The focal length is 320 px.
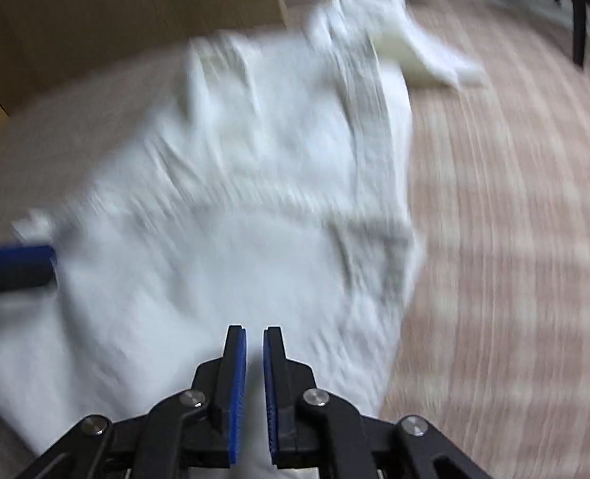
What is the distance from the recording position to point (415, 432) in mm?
65

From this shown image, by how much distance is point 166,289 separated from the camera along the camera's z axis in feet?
0.537

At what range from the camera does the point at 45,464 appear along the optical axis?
4.2 centimetres

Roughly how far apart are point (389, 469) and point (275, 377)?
0.044 m

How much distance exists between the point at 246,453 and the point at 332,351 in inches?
2.46

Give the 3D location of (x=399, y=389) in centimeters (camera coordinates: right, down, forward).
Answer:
(5.2, 7.0, 13.7)

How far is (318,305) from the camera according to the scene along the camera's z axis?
15.7 cm

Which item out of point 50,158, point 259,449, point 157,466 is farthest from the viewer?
point 50,158

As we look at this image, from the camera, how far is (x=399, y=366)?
14.2 centimetres

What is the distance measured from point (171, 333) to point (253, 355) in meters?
0.045

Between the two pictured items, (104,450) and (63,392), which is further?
(63,392)

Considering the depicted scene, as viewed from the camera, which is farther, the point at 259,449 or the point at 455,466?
the point at 259,449

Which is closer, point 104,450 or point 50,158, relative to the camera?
point 104,450

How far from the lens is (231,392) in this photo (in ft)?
0.266

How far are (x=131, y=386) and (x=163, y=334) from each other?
33 millimetres

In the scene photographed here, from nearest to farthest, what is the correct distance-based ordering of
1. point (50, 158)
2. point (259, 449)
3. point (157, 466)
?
point (157, 466), point (259, 449), point (50, 158)

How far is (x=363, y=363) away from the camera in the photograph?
14.2 cm

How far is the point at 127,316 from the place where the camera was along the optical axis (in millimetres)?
154

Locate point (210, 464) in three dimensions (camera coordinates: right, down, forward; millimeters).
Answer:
(-19, 56, 63)

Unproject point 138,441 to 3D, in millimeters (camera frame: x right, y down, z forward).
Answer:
(-34, 46, 56)

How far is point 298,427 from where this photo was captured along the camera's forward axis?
0.072 m

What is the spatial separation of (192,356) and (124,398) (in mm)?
44

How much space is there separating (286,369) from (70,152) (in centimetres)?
32.6
